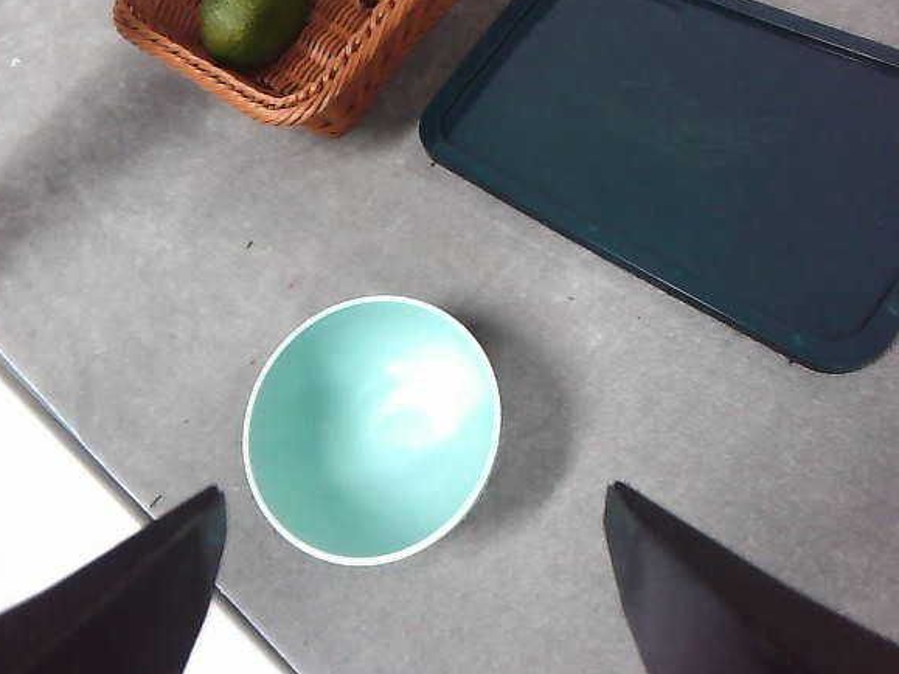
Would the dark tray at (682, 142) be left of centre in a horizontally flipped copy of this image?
Yes
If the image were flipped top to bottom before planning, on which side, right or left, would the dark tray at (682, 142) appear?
Right
